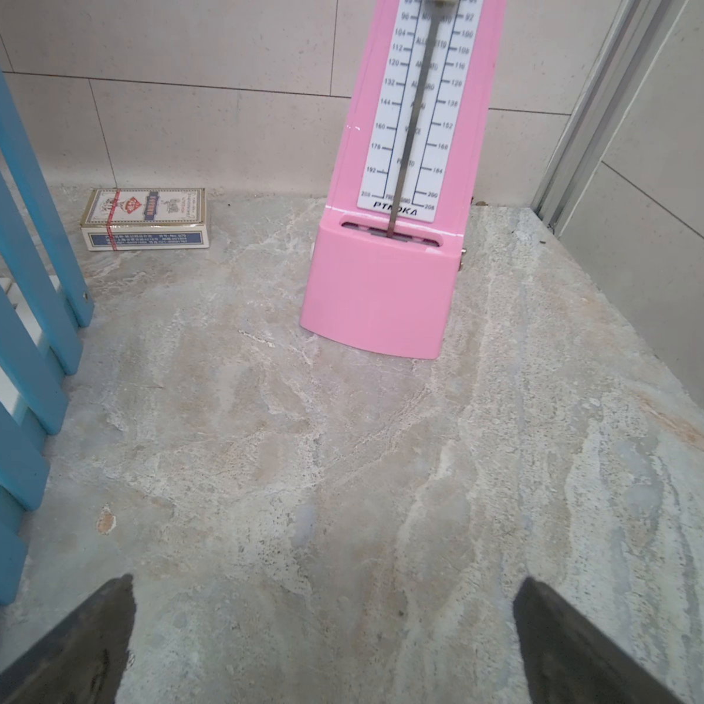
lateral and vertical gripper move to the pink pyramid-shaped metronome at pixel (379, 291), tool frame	right: 0.028 metres, up: 0.023 metres
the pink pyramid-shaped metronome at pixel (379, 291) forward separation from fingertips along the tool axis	0.157 metres
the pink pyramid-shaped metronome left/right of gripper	right
